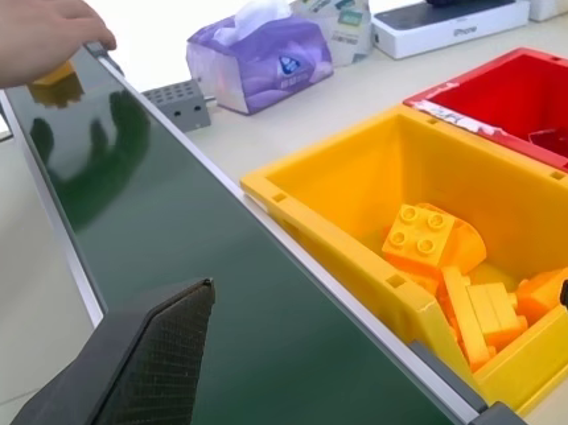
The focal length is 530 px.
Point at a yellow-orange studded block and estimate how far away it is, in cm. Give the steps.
Location: (415, 243)
Edges: (389, 231), (444, 248)
Span in the image = √((444 - 389)² + (248 - 231)²) = 58 px
Physical span ≈ 3.0 cm
Distance from the camera = focal length · physical span / span in the image = 530 · 3.0 / 58 = 27.4 cm
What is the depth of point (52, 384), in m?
0.066
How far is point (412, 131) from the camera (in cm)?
32.2
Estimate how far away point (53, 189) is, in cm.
31.8
